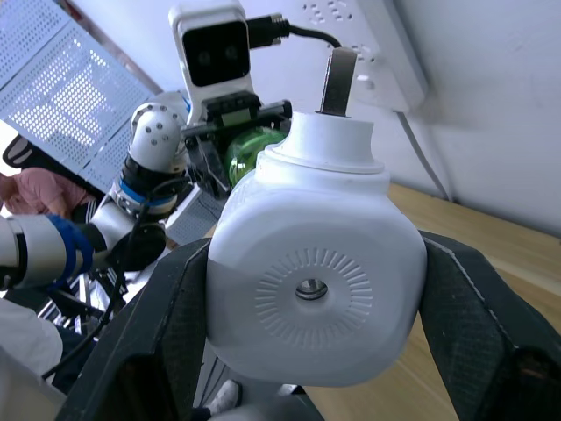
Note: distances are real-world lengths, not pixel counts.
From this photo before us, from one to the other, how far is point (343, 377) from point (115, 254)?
324 mm

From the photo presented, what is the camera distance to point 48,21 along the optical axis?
1035 millimetres

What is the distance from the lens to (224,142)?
22.8 centimetres

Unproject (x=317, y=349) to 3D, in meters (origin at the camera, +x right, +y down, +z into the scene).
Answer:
(0.010, 0.037, 0.092)

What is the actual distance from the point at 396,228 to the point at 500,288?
0.025 meters

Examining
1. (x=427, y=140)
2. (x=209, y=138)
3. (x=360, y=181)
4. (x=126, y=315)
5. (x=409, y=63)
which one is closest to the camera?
(x=126, y=315)

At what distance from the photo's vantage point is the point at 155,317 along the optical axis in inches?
2.46

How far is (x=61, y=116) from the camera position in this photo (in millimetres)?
1109

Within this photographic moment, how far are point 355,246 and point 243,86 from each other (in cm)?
18.4

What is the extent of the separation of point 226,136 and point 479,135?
25.1 cm

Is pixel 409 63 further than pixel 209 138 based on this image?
Yes

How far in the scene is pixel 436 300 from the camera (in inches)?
3.31

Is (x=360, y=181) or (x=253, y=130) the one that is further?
(x=253, y=130)

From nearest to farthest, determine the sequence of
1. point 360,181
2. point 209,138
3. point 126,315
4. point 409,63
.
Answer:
point 126,315 → point 360,181 → point 209,138 → point 409,63

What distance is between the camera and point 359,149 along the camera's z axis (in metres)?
0.085

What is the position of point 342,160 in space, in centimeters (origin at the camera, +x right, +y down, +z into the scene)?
(1.5, -1.2, 8.5)

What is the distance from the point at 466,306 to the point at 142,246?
0.358 metres

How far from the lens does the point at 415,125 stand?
0.394 metres

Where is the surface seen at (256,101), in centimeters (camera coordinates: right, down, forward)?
(-1.7, -7.2, 23.0)

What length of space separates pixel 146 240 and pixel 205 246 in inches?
12.28

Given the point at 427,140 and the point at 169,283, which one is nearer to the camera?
the point at 169,283

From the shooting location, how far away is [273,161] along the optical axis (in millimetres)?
90

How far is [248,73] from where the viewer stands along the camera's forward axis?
231 millimetres
